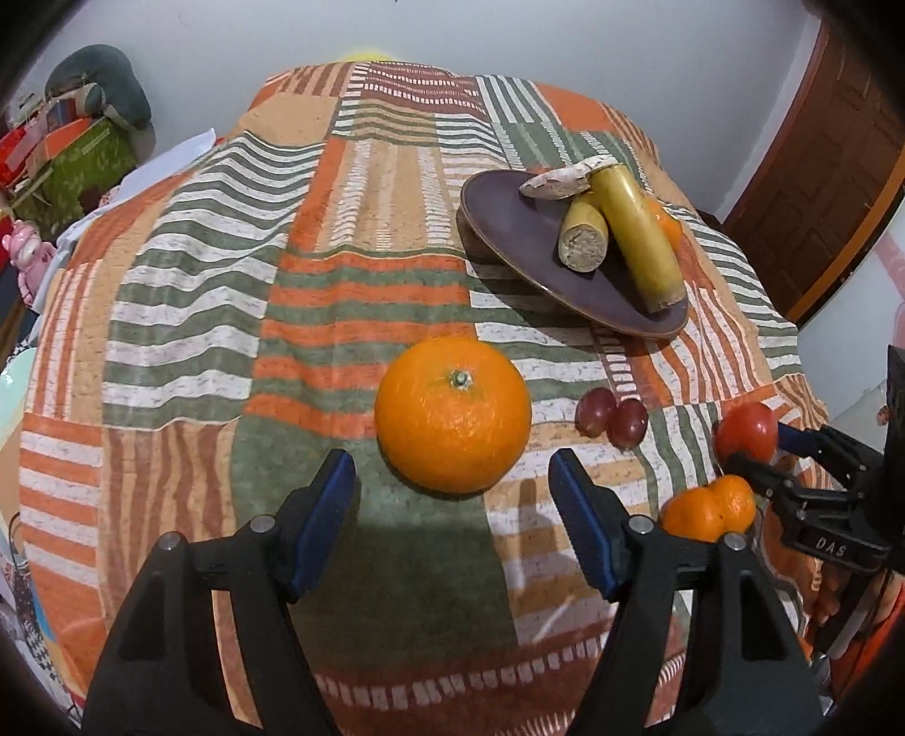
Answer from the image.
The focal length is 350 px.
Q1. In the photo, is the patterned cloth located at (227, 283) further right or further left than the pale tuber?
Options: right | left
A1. left

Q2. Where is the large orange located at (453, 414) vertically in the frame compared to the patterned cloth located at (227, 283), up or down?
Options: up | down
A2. down

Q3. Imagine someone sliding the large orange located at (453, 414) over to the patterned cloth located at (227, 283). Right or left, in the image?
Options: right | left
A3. left

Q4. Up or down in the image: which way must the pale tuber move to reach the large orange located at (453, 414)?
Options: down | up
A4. down

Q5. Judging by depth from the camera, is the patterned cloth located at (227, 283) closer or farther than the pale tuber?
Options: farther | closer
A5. closer

